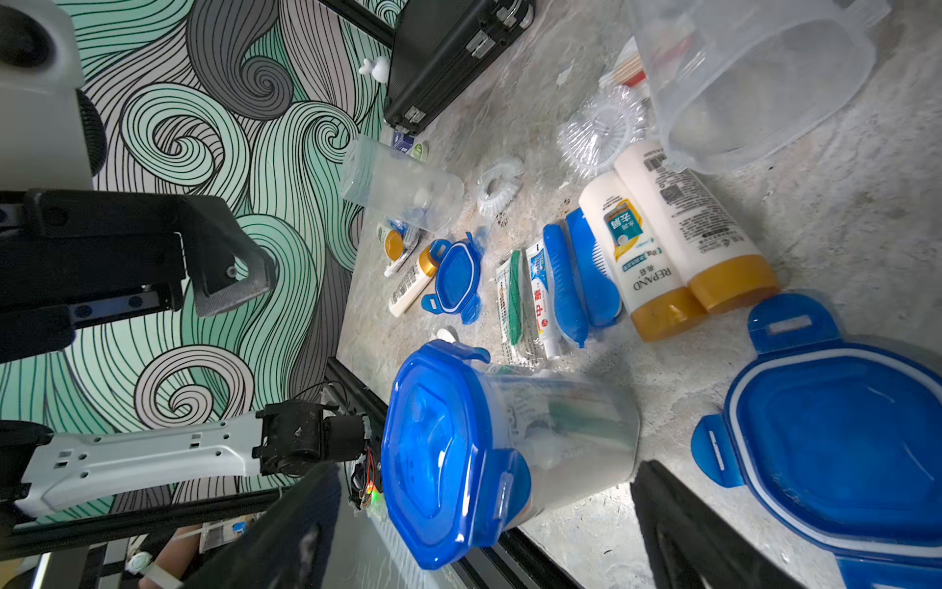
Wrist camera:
1. Determine how far the end effector tips are from the bottle at pixel (727, 275). Report lengths in cm.
16.6
2. Determine how far the end effector tips are from the blue container at pixel (825, 432). Report lengths in cm.
17.0
3. Determine how far the end effector tips are from the toothpaste tube at pixel (547, 330). Report lengths in cm.
19.5
